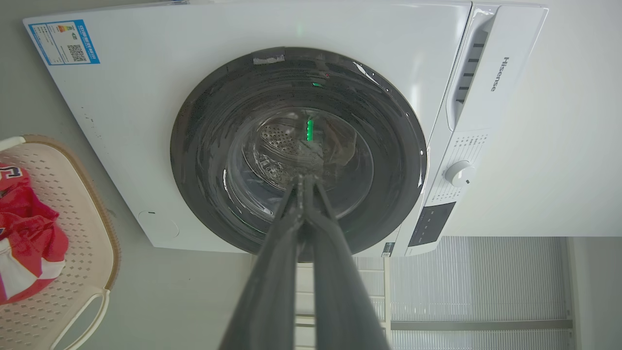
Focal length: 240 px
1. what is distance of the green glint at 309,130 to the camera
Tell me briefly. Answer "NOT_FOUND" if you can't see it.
46.4 centimeters from the camera.
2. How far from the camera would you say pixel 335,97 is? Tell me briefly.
Roughly 38.3 centimeters.
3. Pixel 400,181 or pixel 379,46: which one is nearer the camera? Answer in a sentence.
Pixel 379,46 is closer.
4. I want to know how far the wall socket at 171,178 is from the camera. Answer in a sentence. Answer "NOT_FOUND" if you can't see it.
NOT_FOUND
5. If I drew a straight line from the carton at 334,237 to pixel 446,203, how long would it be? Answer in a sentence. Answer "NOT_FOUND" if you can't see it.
NOT_FOUND
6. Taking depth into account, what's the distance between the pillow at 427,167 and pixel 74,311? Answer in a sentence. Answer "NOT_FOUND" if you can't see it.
NOT_FOUND
